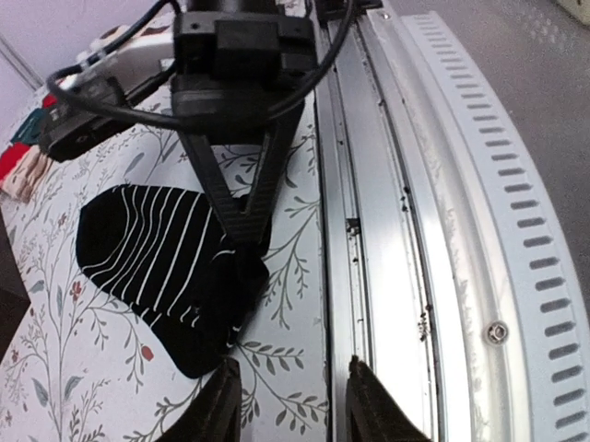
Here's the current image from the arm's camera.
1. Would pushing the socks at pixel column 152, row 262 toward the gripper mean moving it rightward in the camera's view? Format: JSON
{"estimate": "yes"}
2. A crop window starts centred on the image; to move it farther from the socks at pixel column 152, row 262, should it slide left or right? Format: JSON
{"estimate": "right"}
